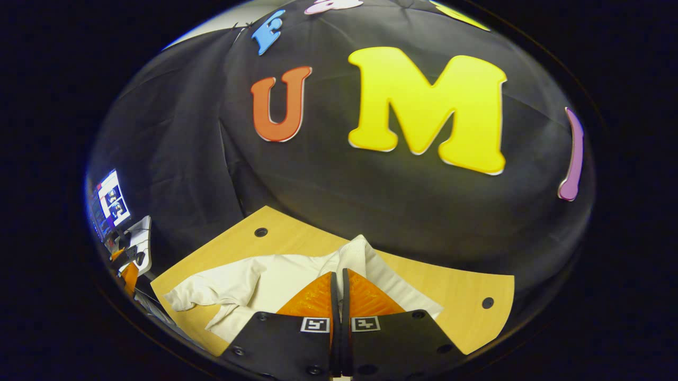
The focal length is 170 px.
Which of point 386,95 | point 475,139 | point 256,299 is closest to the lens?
point 475,139

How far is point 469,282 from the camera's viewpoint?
1.134ft

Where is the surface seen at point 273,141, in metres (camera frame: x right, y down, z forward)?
(-0.235, -0.218, 0.545)

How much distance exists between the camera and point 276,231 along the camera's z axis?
626mm

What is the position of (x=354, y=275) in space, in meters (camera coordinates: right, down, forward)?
(0.012, 0.072, 0.120)

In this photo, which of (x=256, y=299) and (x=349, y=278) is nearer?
(x=349, y=278)

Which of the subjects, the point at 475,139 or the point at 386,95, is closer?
the point at 475,139

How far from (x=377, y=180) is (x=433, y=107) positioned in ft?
0.80

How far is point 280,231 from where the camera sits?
62.8 cm

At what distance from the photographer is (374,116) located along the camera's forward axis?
0.34 m

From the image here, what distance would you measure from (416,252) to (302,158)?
1.606ft

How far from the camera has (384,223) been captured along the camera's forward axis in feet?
1.56

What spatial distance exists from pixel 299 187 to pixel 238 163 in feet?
1.41

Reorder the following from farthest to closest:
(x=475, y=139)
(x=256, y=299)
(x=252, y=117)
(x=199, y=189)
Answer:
(x=199, y=189), (x=252, y=117), (x=256, y=299), (x=475, y=139)

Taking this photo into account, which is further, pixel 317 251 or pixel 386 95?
pixel 317 251

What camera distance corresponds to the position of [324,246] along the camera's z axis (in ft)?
1.82

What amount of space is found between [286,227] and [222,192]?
0.50 m

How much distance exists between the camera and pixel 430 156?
32.3cm

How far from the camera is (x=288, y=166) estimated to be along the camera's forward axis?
0.56 metres

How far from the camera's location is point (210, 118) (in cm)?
58.1

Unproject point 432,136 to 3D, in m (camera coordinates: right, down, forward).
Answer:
(0.195, -0.140, 0.299)

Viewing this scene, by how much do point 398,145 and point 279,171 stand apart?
0.43m

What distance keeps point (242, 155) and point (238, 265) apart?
0.56 metres
